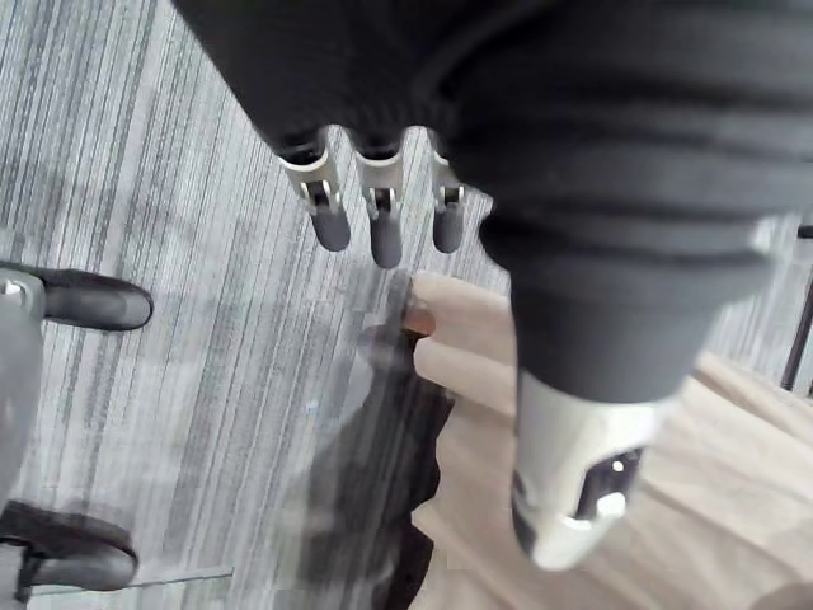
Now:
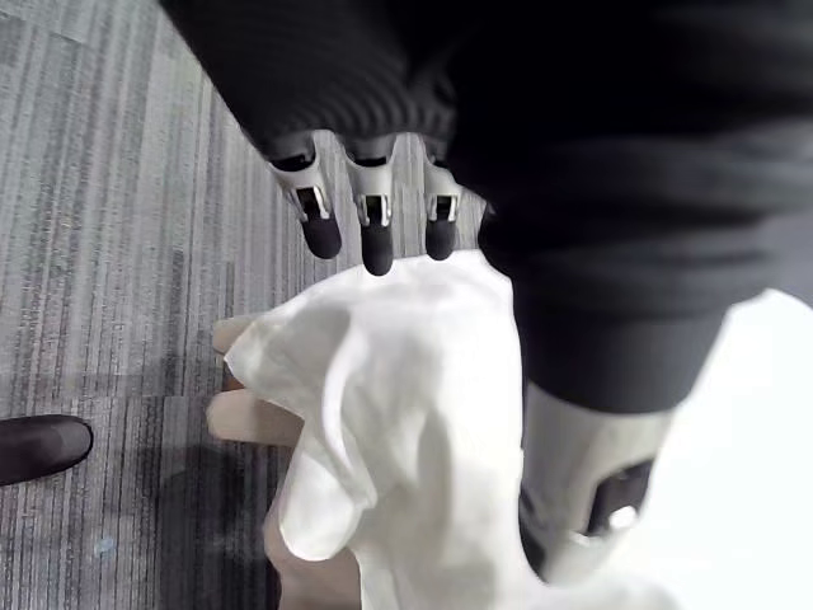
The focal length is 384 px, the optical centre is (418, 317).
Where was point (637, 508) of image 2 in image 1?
on the gripper
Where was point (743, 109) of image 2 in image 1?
on the gripper
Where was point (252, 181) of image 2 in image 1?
hidden
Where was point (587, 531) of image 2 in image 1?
on the gripper
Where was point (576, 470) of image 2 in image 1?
on the gripper
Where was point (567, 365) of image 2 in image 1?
on the gripper
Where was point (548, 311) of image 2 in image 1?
on the gripper
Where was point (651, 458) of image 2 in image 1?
on the gripper
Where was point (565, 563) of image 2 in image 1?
on the gripper
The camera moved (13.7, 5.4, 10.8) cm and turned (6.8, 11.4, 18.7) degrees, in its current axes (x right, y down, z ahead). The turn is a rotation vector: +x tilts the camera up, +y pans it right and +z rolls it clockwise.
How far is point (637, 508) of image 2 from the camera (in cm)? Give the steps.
Match in image 1: it moves with the camera, so can't triangulate
Depth by eye ≈ 6.9 cm
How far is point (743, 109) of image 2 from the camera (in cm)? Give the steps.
Match in image 1: it moves with the camera, so can't triangulate
Depth by eye ≈ 4.0 cm
